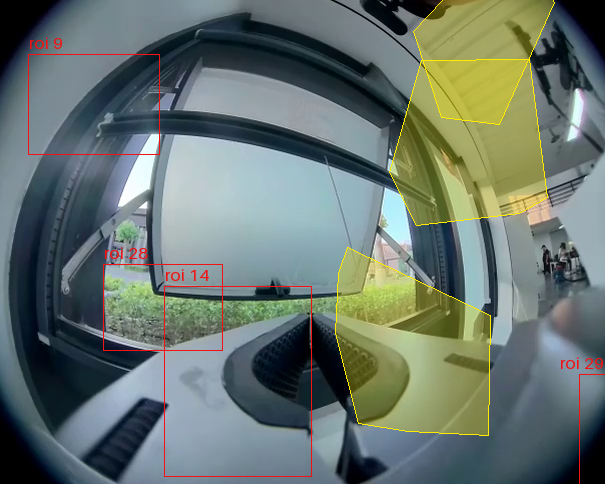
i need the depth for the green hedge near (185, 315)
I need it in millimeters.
I'd say 864 millimetres.
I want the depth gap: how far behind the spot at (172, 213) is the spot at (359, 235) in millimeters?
It's 245 millimetres farther away.
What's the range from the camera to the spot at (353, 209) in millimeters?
The spot at (353, 209) sits about 569 millimetres away.
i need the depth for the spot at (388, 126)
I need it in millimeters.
Approximately 508 millimetres.
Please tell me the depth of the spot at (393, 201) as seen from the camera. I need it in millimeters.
I'd estimate 541 millimetres.
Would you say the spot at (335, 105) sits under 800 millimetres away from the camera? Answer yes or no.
yes
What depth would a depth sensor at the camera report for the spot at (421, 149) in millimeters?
I'd say 413 millimetres.
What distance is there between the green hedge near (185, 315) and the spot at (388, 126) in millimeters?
1610 millimetres
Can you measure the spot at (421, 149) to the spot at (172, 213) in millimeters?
847 millimetres or so.
